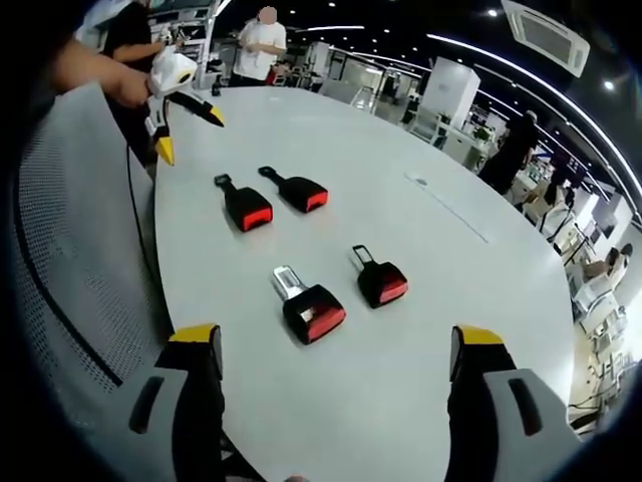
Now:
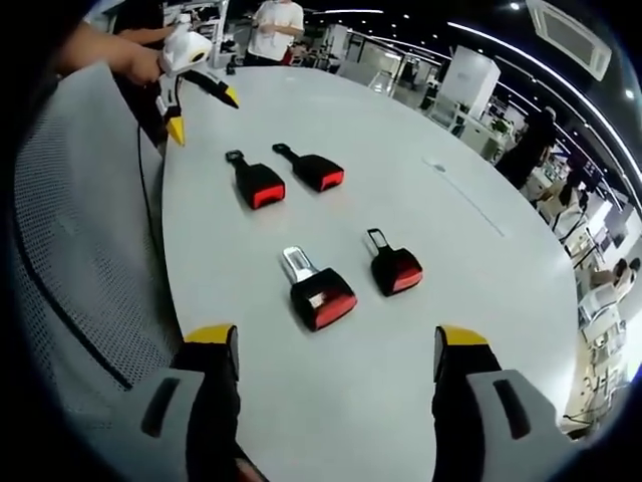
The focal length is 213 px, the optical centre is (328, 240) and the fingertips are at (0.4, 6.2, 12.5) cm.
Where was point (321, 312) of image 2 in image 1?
[312, 326]
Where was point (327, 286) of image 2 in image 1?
[316, 301]
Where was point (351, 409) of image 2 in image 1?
[347, 416]
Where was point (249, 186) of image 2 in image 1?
[238, 209]
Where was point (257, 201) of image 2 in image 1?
[246, 224]
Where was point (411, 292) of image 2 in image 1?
[398, 303]
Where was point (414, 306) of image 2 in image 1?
[402, 316]
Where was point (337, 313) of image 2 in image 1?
[328, 326]
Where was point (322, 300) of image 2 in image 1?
[312, 315]
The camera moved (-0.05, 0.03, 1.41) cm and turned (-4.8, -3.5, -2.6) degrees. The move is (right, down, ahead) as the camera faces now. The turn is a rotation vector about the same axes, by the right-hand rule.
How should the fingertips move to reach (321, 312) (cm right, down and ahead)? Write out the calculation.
In image 1: (312, 326)
Lens distortion: small
Without the rotation = (312, 326) rotated by (4.8, 3.5, 2.6) degrees = (322, 305)
Shift in y = 305 - 312 = -7 px, too small to triangulate
Depth ~ 18.3 cm
Right of the camera ~ -0.6 cm
Down from the camera ~ 6.4 cm
From the fingertips = (right, down, depth) - fingertips = (-0.6, 6.4, 18.3) - (0.4, 6.2, 12.5) = (-1.0, 0.2, 5.8) cm
Between the fingers? no
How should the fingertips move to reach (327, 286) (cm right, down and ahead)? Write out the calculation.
In image 1: (316, 301)
Lens distortion: small
Without the rotation = (316, 301) rotated by (4.8, 3.5, 2.6) degrees = (327, 282)
Shift in y = 282 - 286 = -4 px, too small to triangulate
Depth ~ 19.7 cm
Right of the camera = (x - centre x) * depth / focal length = (327 - 328) * 19.7 / 213 = -0.1 cm
Down from the camera = (y - centre y) * depth / focal length = (286 - 240) * 19.7 / 213 = 4.3 cm
From the fingertips = (right, down, depth) - fingertips = (-0.1, 4.3, 19.7) - (0.4, 6.2, 12.5) = (-0.5, -1.9, 7.2) cm
Between the fingers? no
